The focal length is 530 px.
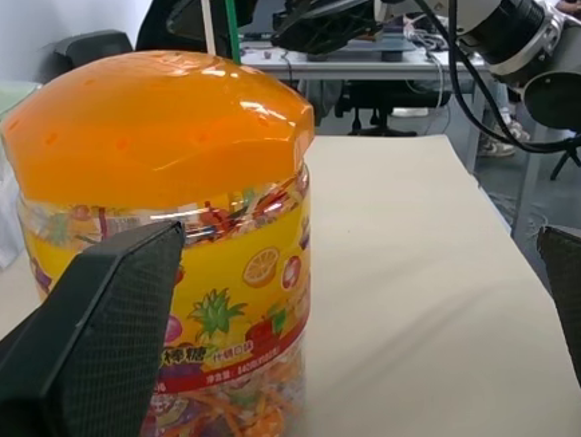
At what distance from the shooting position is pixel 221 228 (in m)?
0.224

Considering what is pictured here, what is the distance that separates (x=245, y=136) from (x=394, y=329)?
0.240 meters

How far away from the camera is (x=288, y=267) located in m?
0.251

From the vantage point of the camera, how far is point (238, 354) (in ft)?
0.843

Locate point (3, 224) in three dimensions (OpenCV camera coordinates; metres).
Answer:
(-0.264, 0.005, 0.506)

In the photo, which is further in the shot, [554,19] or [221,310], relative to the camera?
[554,19]

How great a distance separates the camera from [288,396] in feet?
0.966

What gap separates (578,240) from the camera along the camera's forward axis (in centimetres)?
8.8

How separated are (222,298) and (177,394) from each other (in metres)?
0.061

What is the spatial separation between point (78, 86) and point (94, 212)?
0.057 meters

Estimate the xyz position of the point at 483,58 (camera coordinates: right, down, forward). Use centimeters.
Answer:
(15.0, -12.5, 39.9)

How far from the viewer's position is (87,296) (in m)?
0.069

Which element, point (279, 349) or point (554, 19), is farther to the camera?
point (554, 19)

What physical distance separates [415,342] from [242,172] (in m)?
0.231

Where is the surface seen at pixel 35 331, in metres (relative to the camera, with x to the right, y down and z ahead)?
(-0.030, 0.013, 0.065)

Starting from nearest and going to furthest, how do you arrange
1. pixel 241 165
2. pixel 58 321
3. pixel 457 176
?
1. pixel 58 321
2. pixel 241 165
3. pixel 457 176

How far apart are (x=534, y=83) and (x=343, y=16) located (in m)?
0.172

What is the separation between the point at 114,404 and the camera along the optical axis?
72mm

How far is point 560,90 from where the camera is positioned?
384 millimetres

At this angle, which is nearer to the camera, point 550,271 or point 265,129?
point 550,271

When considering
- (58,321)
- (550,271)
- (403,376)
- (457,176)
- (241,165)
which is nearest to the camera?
(58,321)

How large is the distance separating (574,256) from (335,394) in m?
0.284

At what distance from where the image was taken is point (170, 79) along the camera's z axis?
0.227m
